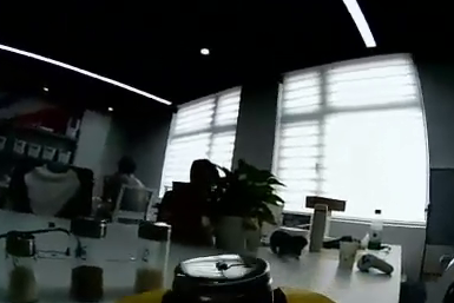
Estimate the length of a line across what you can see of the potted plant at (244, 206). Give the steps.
Real size ≈ 24.1 cm
Edges: (214, 206), (270, 206)
Apparent size = 270 − 214 = 56 px
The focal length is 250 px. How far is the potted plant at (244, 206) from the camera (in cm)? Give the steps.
Distance from the camera = focal length × real size ÷ apparent size = 250 × 24.1 ÷ 56 = 107.6 cm
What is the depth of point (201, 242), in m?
1.02
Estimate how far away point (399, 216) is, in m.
1.81
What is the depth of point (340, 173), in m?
2.29
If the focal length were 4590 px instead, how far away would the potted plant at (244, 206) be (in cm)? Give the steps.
Distance from the camera = focal length × real size ÷ apparent size = 4590 × 24.1 ÷ 56 = 1975.3 cm
